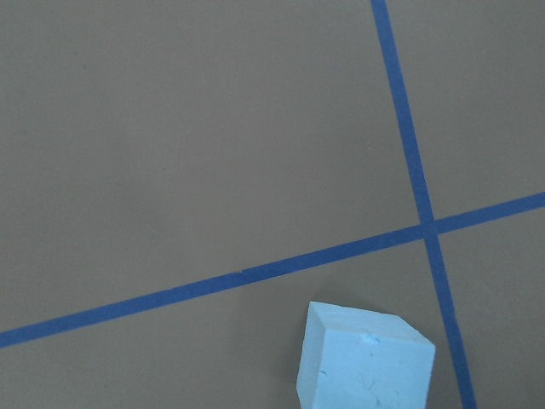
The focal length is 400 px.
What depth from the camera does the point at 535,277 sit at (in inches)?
11.11

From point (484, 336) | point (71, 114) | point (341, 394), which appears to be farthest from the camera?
point (484, 336)

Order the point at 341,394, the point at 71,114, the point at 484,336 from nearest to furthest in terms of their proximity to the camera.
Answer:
the point at 341,394, the point at 71,114, the point at 484,336

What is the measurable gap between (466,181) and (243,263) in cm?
16.5

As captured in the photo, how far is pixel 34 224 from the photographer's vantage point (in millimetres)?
257

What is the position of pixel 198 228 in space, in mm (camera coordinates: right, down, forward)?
(-49, 15, 265)

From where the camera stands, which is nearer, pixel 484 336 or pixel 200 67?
pixel 200 67

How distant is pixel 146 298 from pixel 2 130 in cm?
14.2

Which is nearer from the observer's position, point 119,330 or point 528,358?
point 119,330

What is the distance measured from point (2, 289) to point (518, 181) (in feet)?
1.174

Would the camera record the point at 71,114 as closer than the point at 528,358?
Yes

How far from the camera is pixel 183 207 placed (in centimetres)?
26.4

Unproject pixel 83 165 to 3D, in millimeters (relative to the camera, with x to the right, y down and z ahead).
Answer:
(-124, -26, 258)

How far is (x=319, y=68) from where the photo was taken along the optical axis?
0.873 ft

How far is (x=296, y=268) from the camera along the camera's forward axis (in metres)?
0.270

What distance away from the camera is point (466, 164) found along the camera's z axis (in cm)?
27.6

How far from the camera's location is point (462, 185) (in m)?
0.276

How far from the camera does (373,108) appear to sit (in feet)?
0.885

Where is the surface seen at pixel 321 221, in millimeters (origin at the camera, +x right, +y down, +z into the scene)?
(33, 10, 270)

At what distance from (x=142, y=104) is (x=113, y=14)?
0.199 feet

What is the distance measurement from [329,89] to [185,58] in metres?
0.098

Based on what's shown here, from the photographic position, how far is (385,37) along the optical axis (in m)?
0.268

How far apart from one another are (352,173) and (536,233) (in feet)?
0.459
